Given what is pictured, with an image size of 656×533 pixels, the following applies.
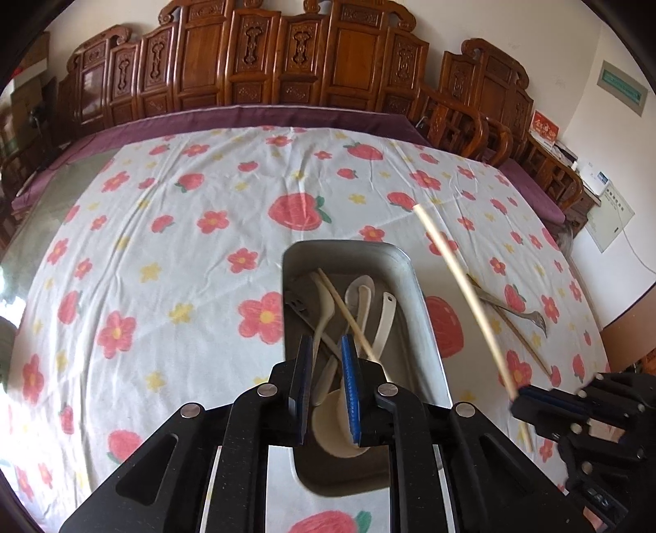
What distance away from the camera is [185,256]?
0.863 ft

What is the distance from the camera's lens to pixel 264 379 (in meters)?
0.204

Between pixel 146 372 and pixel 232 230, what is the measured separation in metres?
0.196

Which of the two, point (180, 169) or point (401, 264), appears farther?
point (180, 169)

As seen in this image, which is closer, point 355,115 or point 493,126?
point 493,126

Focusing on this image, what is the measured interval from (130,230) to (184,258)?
0.122 metres

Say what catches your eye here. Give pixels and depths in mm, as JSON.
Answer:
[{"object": "metal tray", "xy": [414, 295], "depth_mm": 223}, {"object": "white fork", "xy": [324, 312], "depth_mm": 231}]

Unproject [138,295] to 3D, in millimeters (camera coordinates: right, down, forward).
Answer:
(-211, 18, 224)

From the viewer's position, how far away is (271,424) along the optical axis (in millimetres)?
69

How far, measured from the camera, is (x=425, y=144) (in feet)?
2.761

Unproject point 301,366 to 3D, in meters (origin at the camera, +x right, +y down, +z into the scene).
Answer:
(-0.010, 0.034, 0.095)

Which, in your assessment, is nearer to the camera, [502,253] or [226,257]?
[226,257]

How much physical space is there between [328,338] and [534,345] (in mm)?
300

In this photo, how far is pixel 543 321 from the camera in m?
0.273

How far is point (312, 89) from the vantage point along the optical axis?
2.957ft

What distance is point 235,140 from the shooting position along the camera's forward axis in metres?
0.439

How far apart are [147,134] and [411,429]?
1.141 meters

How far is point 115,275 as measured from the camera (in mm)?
231
